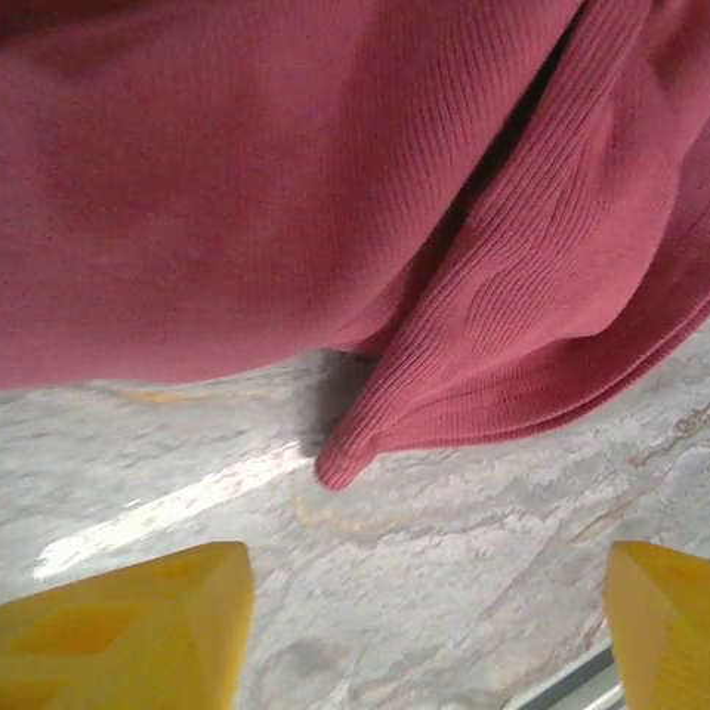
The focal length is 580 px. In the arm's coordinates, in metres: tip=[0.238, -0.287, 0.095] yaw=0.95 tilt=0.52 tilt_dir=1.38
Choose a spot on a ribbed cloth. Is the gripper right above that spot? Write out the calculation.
Ribbed cloth: at (503, 198)
Going straight down, the gripper lands at: (295, 420)
Gap right in the picture ≈ 0.027 m
Gap up in the picture ≈ 0.059 m
Picture right, in the arm's axes = (cos(yaw), sin(yaw)) = (cos(0.95), sin(0.95)) = (0.582, 0.813)
Picture up, in the arm's axes = (-sin(yaw), cos(yaw)) = (-0.813, 0.582)
Move = gap right * picture right + gap up * picture up = 0.027 * (0.582, 0.813) + 0.059 * (-0.813, 0.582) = (-0.032, 0.056) m
New position = tip + move = (0.238, -0.287) + (-0.032, 0.056) = (0.206, -0.231) m
Distance to move = sqrt((-0.032)^2 + 0.056^2) = 0.064 m
Lined up (within 0.02 m)? 0.064 >= 0.02, so no
